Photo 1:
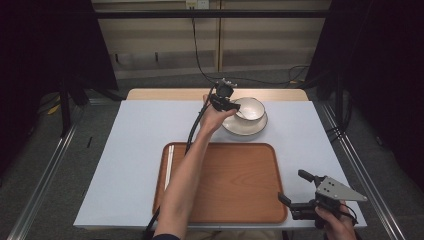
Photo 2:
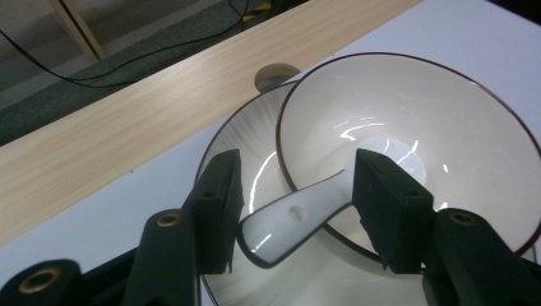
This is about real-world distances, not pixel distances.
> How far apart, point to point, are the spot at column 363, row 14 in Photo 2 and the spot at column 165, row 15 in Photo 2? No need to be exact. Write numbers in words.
one thousand three hundred seventy-four millimetres
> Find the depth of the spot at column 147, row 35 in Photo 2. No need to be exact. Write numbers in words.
one thousand three hundred thirty-one millimetres
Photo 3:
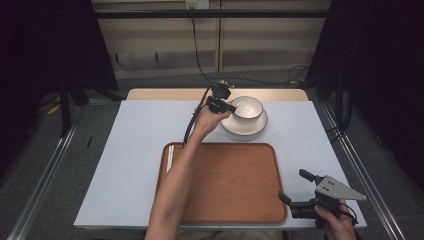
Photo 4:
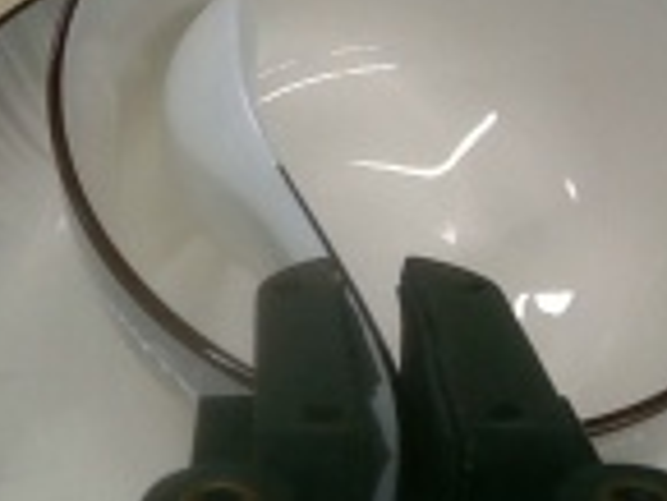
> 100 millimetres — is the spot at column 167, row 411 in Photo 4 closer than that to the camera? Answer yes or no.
no
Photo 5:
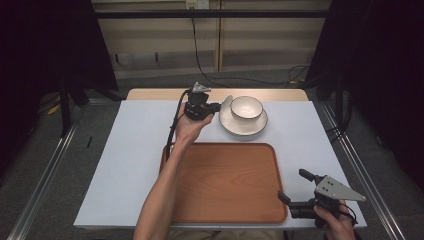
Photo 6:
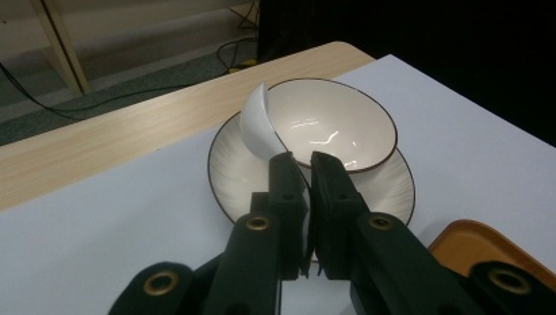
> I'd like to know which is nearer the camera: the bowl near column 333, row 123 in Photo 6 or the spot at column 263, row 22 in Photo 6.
the bowl near column 333, row 123 in Photo 6
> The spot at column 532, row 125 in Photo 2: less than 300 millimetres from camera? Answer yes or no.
yes
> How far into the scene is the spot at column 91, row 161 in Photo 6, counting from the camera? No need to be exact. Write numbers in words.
two hundred eighty-eight millimetres
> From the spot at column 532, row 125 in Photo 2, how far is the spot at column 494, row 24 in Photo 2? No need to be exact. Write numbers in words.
one hundred thirty-one millimetres
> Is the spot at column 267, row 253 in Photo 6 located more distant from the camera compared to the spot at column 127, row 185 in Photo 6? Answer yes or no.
no
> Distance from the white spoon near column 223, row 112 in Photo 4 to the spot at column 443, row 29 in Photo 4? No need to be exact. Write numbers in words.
fifty-four millimetres
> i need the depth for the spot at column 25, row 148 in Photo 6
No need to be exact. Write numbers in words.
two hundred eighty-eight millimetres
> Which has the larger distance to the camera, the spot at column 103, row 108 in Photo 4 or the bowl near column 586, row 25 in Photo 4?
the bowl near column 586, row 25 in Photo 4
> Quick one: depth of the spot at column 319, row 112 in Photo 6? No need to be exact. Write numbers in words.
two hundred seventy-six millimetres
